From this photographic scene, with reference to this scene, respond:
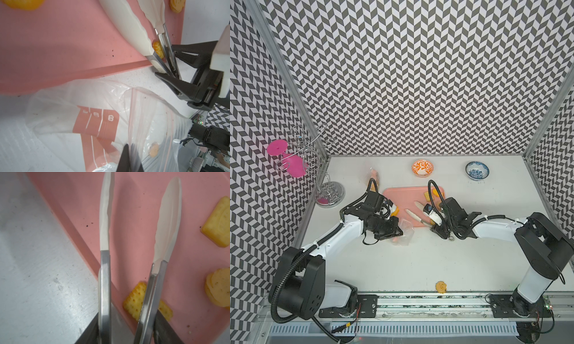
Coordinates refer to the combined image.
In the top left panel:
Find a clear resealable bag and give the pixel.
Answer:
[98,104]

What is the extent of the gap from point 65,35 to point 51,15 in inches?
0.71

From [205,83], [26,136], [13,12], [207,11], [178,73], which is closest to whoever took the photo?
[13,12]

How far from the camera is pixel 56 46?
11.2cm

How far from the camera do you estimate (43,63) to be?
109 mm

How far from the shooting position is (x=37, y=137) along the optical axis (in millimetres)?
121

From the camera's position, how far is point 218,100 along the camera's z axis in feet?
0.469

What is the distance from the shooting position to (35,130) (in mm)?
118

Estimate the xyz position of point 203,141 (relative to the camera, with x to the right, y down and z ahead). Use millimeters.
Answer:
(343, 204, 329)

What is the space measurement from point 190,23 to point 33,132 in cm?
38.2

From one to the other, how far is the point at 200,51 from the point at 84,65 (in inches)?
7.12

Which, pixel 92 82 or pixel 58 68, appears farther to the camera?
pixel 92 82

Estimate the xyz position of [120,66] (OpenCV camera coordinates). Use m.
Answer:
(0.011, -0.028, 0.154)

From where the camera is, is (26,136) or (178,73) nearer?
(26,136)

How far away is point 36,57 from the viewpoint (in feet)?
0.348

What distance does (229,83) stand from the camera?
0.102 m

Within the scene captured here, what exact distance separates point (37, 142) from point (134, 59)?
0.567 ft

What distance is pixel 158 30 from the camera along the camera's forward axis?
174 millimetres
